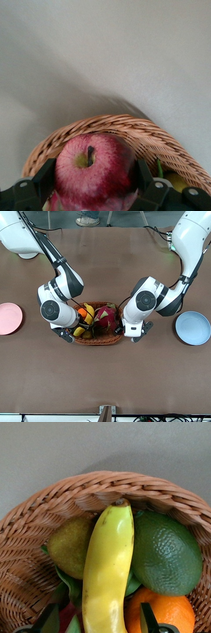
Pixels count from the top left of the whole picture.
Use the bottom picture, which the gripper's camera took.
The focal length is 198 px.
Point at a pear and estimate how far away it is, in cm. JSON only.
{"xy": [69, 547], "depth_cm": 17.8}
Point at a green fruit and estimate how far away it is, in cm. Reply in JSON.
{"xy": [167, 554], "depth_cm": 15.9}
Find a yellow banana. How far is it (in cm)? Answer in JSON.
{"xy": [106, 574], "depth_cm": 15.2}
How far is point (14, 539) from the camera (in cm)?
18.6
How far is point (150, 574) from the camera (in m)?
0.168
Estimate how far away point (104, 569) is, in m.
0.151
